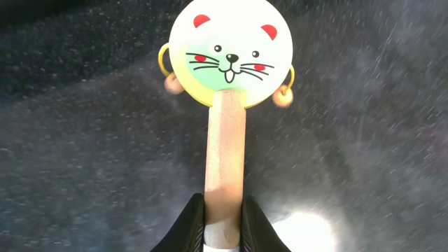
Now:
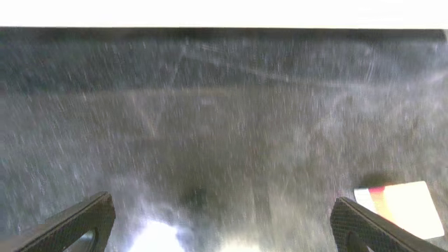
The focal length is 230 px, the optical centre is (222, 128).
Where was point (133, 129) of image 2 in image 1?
[149, 103]
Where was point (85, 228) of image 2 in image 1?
on the gripper
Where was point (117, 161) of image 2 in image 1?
[141, 145]
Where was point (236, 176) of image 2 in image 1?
[292, 130]
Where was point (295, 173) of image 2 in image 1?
[369, 109]
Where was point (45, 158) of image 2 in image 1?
[60, 161]
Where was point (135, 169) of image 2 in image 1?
[164, 150]
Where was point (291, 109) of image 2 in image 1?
[345, 27]
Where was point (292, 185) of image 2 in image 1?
[369, 126]
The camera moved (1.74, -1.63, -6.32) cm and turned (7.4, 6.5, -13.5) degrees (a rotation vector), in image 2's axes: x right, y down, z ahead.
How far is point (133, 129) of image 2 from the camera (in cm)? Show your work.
In image 1: (149, 103)
Lens distortion: small
Without the rotation = (149, 103) rotated by (-7.4, -6.5, 13.5) degrees = (125, 112)
Disparity in y = 112 - 129 = -17 px
Pixels from centre = 112 - 128 = -16 px
Depth = (focal length * move down - pixels from centre * move ahead) / disparity = (230 * (-1.63) - (-16) * (-6.32)) / (-17) = (-374.9 - 101.12) / (-17) = -476.02 / (-17) = 28.0 cm
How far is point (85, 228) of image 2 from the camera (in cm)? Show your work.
In image 1: it moves with the camera, so can't triangulate
Depth: about 7.7 cm
